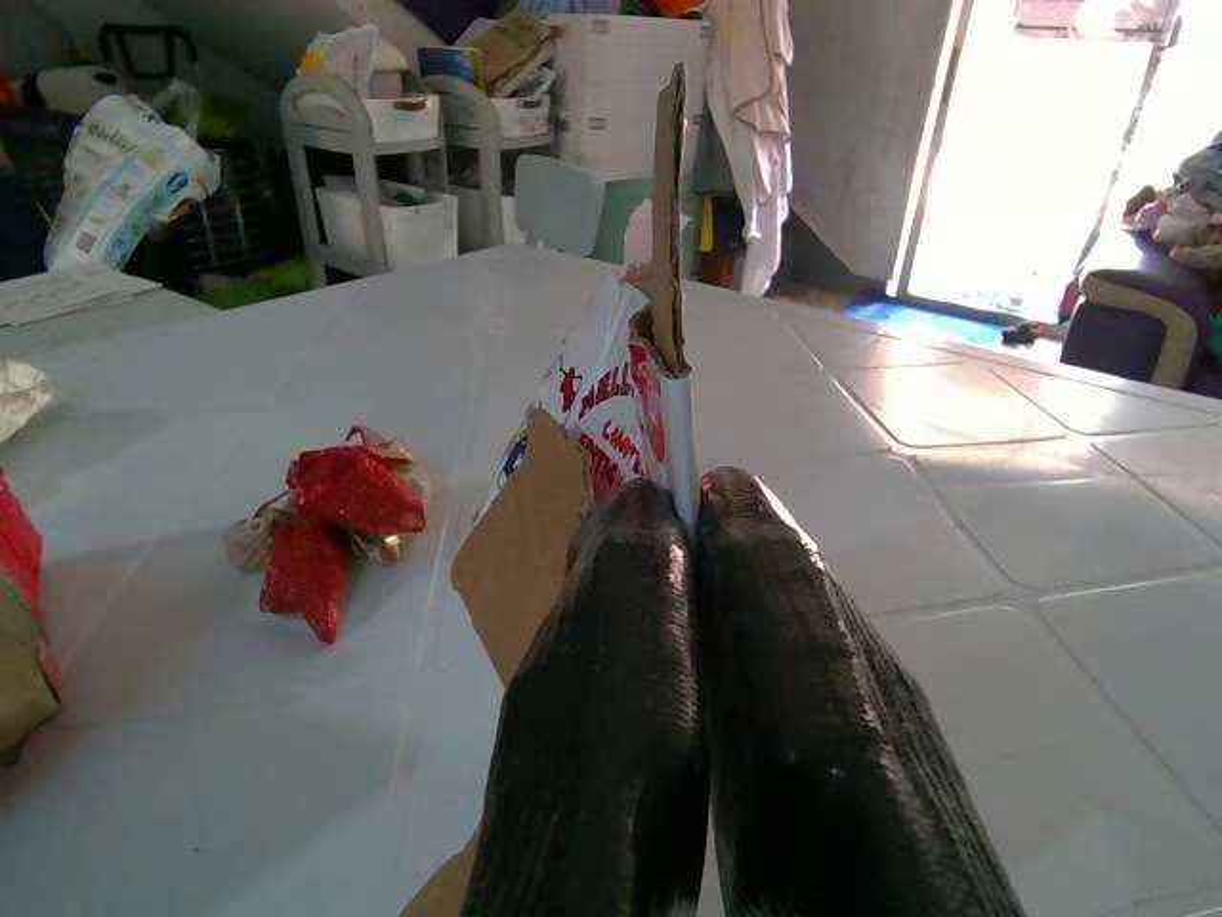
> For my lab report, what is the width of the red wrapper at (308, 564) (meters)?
around 0.026 meters
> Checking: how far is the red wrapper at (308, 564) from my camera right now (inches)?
around 10.3 inches
